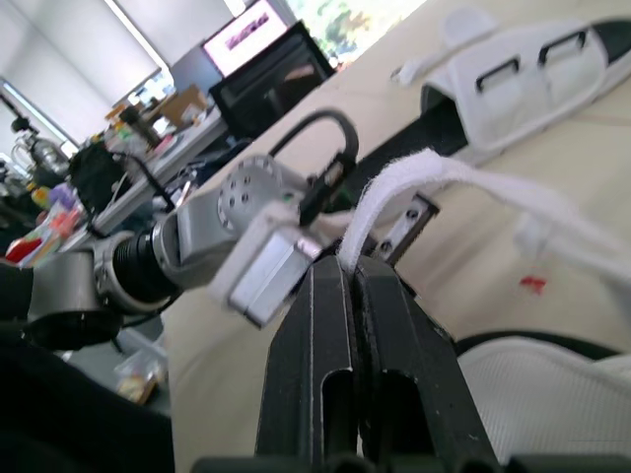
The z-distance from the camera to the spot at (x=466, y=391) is 60 mm.
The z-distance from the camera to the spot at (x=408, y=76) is 504 mm.
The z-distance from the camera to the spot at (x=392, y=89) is 518 mm.
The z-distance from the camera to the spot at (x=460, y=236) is 271 mm.
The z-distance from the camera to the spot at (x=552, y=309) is 198 mm.
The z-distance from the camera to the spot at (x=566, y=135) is 283 mm.
